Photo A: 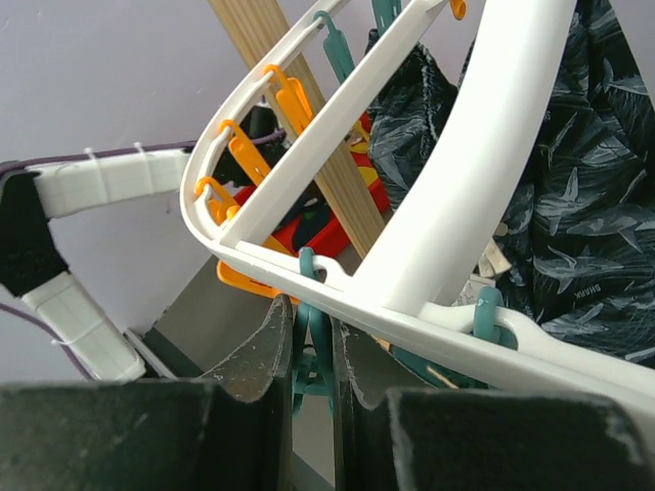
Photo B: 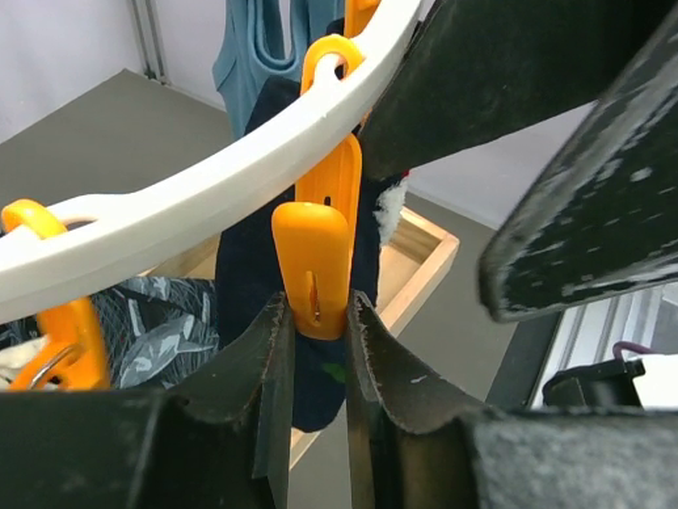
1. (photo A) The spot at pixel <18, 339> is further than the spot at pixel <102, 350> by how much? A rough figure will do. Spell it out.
Two hundred twenty-five millimetres
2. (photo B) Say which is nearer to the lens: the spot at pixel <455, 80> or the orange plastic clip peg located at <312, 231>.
The orange plastic clip peg located at <312, 231>
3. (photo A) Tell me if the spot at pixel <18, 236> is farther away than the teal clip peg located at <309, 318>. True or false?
True
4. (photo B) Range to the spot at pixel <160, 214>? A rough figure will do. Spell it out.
Eighty millimetres
